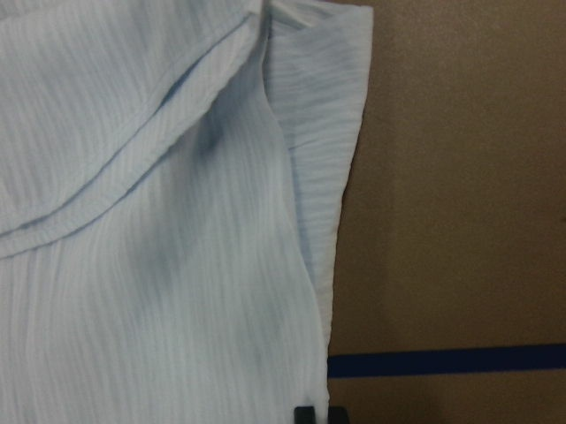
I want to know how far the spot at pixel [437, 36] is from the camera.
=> 16.7 cm.
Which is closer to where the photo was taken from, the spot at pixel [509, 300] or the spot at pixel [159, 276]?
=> The spot at pixel [509, 300].
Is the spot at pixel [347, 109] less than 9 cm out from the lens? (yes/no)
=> No.
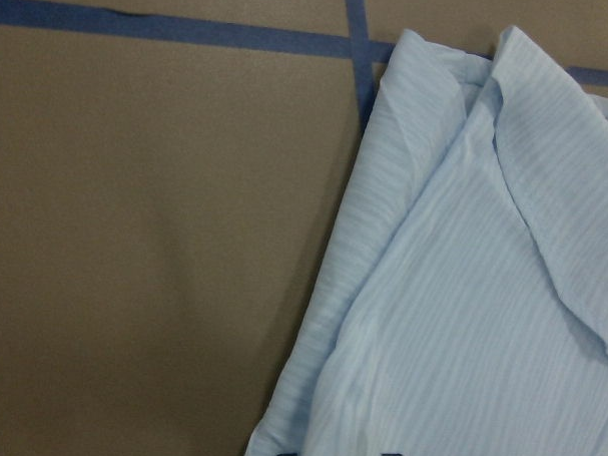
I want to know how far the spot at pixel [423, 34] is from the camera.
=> 21.6 cm.
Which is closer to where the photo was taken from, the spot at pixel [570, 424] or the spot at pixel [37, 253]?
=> The spot at pixel [37, 253].
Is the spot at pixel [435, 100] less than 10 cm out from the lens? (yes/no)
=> No.
